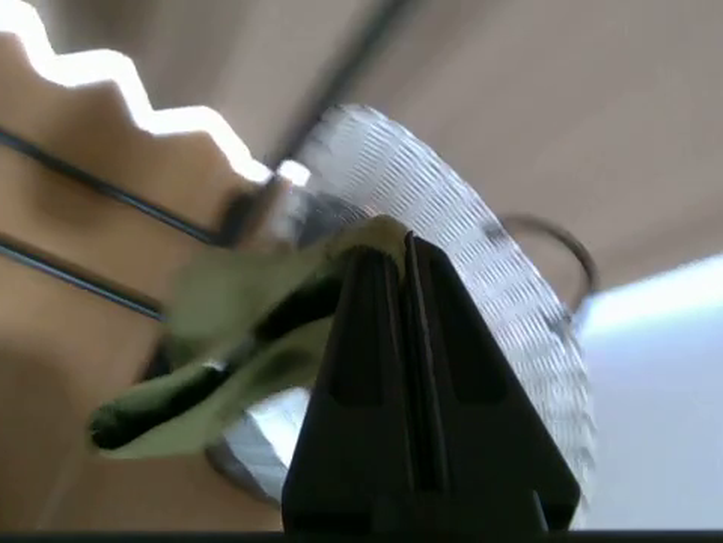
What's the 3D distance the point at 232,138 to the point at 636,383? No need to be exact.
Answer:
0.85 metres
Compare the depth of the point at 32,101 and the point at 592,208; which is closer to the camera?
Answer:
the point at 32,101
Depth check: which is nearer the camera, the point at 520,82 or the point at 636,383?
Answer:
the point at 520,82
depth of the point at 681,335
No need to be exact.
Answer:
0.86 metres
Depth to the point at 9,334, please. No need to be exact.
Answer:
0.66 metres
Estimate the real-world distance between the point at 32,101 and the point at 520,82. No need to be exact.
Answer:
0.72 metres
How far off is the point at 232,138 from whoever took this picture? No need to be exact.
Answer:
0.84 metres
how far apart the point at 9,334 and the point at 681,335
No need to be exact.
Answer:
1.07 metres
